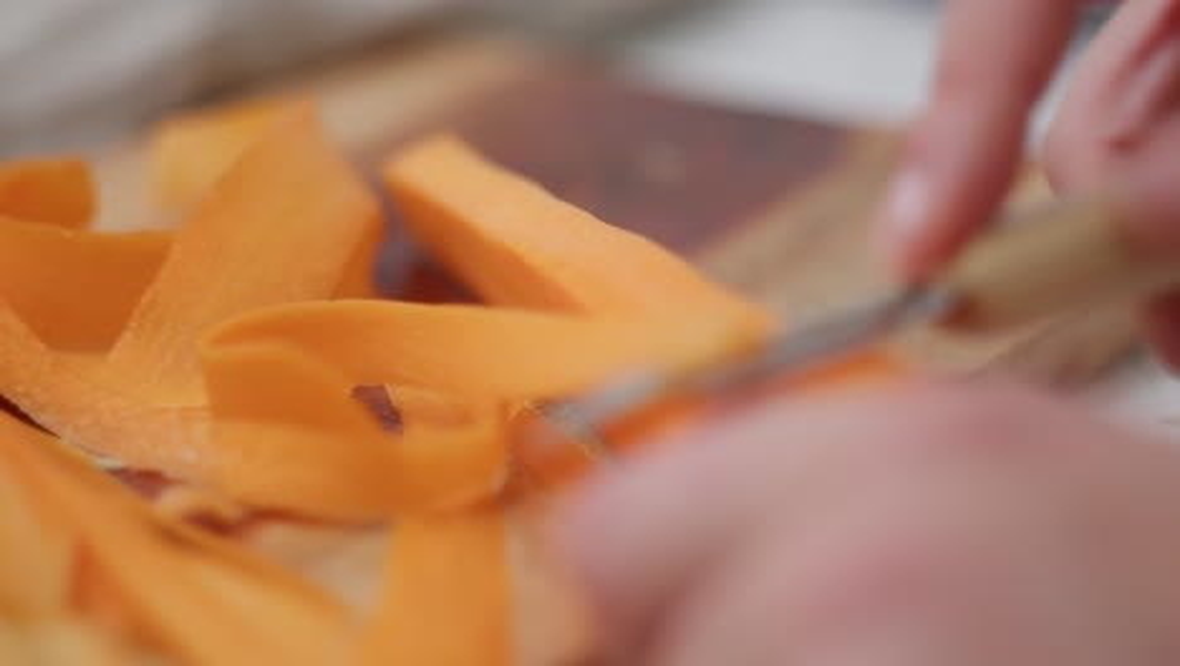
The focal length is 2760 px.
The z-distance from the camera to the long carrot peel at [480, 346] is 46.4 cm.
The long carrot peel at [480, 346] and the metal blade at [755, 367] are 6.2 cm apart.
